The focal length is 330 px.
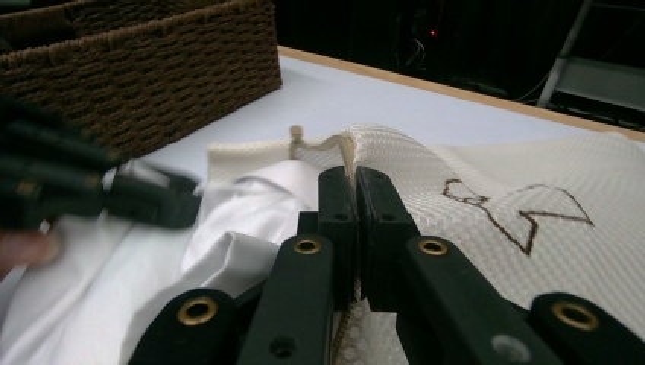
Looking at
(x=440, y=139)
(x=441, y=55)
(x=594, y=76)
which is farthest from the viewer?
(x=441, y=55)

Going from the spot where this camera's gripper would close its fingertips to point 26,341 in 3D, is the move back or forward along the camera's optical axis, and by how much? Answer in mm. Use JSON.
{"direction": "forward", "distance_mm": 76}

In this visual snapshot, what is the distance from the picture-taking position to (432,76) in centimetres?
181.8

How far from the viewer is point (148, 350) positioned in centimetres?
4.9

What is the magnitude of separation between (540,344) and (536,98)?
177.3 centimetres

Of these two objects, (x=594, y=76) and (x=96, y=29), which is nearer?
(x=96, y=29)

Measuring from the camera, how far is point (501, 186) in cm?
27.9

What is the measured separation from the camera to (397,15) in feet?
5.092

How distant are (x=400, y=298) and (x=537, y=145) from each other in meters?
0.309

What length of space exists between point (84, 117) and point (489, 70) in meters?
1.883

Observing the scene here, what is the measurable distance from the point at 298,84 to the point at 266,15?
0.103 metres

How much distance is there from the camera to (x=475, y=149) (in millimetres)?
319

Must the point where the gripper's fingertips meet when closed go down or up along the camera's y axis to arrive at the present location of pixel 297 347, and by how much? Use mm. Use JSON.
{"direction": "down", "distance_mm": 17}

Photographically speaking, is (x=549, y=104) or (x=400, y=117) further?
(x=549, y=104)

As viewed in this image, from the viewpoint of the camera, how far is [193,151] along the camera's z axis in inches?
13.96

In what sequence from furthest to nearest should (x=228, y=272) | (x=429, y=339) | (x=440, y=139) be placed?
1. (x=440, y=139)
2. (x=228, y=272)
3. (x=429, y=339)

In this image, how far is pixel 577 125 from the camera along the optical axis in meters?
0.385

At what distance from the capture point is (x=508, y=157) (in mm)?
304

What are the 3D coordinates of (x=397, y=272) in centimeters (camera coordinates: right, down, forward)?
(1.7, 2.1, 7.5)

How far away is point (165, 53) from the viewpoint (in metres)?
0.330

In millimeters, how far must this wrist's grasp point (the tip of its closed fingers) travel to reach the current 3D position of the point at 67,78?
294

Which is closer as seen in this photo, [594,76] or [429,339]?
[429,339]

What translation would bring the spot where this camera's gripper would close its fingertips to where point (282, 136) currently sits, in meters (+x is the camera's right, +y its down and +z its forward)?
(-0.054, -0.058, 0.261)

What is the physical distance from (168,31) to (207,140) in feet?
0.378

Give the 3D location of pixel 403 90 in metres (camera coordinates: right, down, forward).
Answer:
(0.114, -0.128, 0.460)

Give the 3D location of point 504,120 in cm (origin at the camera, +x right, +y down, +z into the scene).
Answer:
(21.4, -7.2, 38.7)

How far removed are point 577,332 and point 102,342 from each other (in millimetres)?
222
